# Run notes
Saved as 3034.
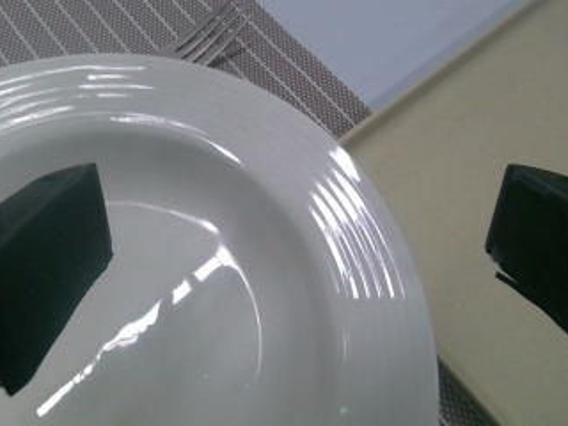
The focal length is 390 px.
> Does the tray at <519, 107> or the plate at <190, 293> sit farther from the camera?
the tray
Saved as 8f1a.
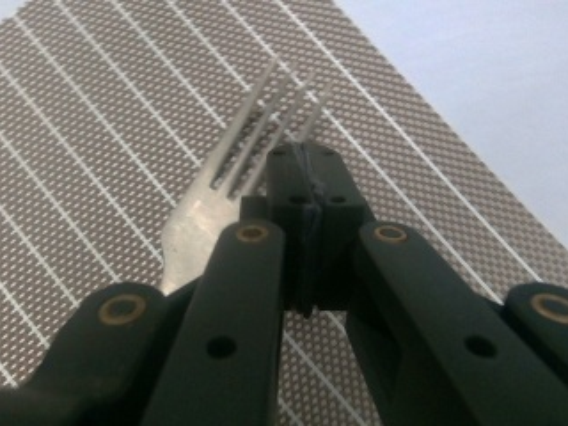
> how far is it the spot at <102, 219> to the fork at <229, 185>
38 millimeters
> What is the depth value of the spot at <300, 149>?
110 millimeters
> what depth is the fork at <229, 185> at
110 millimeters
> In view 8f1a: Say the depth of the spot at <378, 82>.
117 millimeters
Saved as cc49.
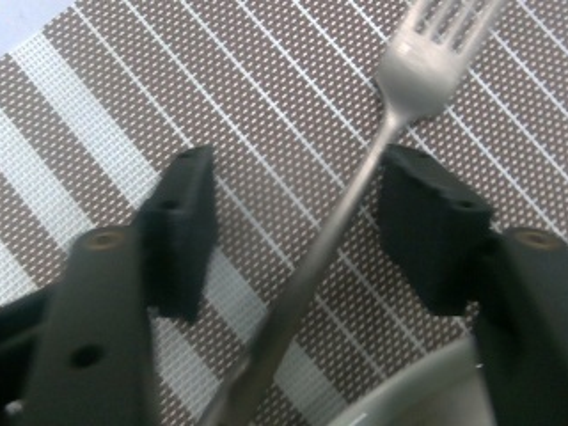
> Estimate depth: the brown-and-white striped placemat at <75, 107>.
106 millimeters
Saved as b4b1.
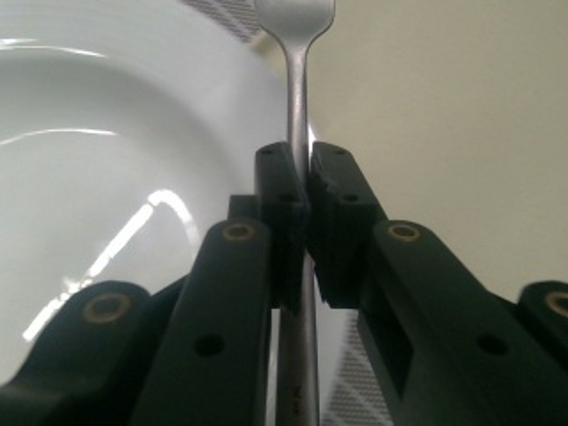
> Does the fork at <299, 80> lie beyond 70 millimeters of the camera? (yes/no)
yes
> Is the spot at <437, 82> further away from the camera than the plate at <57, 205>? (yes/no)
yes
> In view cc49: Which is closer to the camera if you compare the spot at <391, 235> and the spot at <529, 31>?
the spot at <391, 235>
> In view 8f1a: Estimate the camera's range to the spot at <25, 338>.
103 millimeters
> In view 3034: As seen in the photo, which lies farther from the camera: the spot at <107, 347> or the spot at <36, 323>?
the spot at <107, 347>
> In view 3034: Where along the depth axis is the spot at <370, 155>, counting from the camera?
182 millimeters
